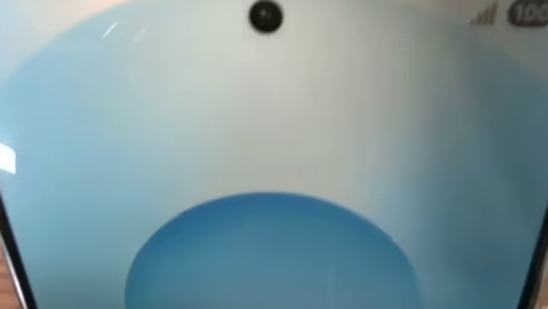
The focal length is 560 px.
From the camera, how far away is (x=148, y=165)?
68 mm

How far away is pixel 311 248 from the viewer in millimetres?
72

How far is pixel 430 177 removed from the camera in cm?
6.7

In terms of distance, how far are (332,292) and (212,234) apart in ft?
0.061

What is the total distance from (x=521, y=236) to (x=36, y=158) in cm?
6.2

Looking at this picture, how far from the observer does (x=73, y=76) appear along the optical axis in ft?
0.209

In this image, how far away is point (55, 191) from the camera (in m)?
0.070

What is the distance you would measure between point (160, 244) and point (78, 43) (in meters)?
0.027

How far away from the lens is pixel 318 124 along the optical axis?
0.065 m

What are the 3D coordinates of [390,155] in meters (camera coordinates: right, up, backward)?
(0.014, 0.000, -0.066)

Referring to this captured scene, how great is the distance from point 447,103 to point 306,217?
0.022 m

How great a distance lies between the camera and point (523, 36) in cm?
6.0

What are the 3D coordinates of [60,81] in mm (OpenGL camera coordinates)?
(-24, 8, -64)

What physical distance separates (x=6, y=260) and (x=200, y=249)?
0.093ft

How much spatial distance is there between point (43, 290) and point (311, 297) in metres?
0.038

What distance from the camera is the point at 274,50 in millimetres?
61

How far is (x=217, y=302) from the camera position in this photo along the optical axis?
0.252 feet

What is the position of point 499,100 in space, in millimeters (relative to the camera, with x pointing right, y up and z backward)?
(26, 6, -63)
